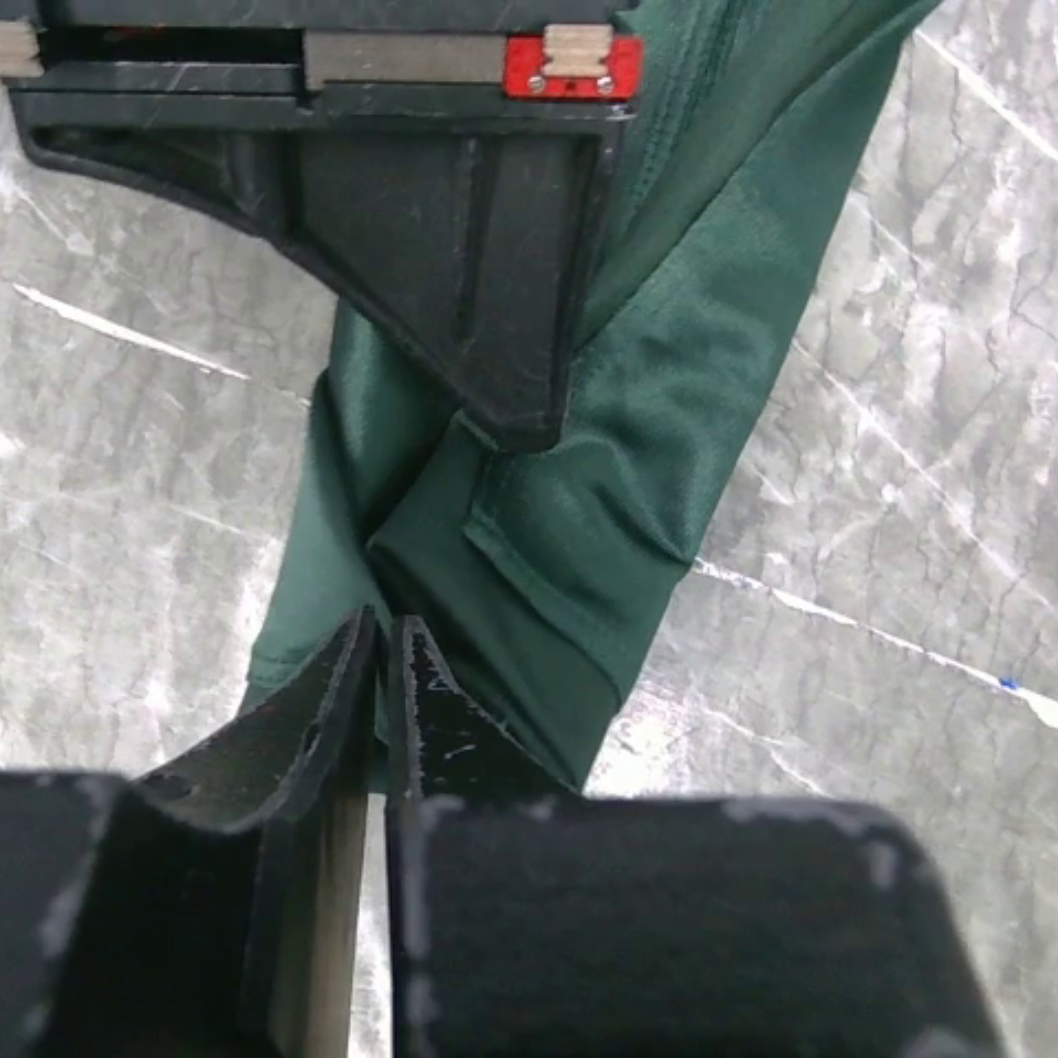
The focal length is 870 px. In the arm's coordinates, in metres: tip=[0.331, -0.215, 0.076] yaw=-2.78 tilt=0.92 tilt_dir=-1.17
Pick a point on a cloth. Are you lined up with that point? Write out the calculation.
Cloth: pixel (541, 563)
Where the gripper would land if lowered vertically: (408, 617)
Error right in the image: about 0.032 m
Error up in the image: about 0.014 m
Image right, in the arm's axes = (cos(yaw), sin(yaw)) = (cos(-2.78), sin(-2.78)) = (-0.935, -0.354)
Image up, in the arm's axes = (-sin(yaw), cos(yaw)) = (0.354, -0.935)
Move = error right * image right + error up * image up = 0.032 * (-0.935, -0.354) + 0.014 * (0.354, -0.935) = (-0.025, -0.024) m
Target = tip + move = (0.331, -0.215) + (-0.025, -0.024) = (0.306, -0.239) m
Distance to move = sqrt((-0.025)^2 + (-0.024)^2) = 0.035 m
Lined up (within 0.02 m)? 0.035 >= 0.02, so no
